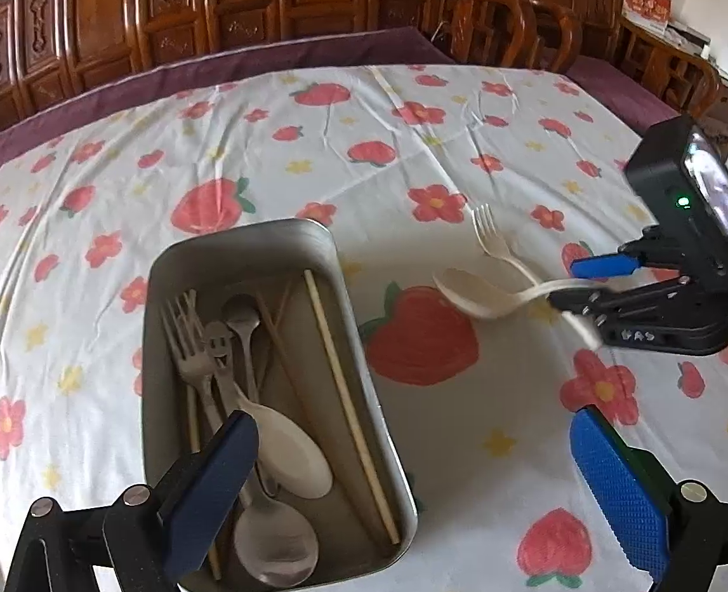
What's the 3D distance the point at (318,246) to the point at (365,18) (centimeters)?
108.4 centimetres
Which is the more faraway one, the point at (713,202) or the point at (318,246)?
the point at (318,246)
Distance, the point at (713,202) to the point at (194,539) (centimeters)?
22.7 centimetres
Which is closer to the camera if you compare the point at (516,335) and the point at (584,143)?
the point at (516,335)
distance camera the point at (608,23)
Give it in centimeters.
103.1 centimetres
At what distance from the camera does the point at (194,539) appear (centimeters)?
6.9 centimetres
please estimate depth for the point at (365,18)
Give it in centimeters.
97.7 centimetres
Based on this photo, what's the distance between the point at (516,335) and the point at (584,143) (centimeters)?
35.1 centimetres
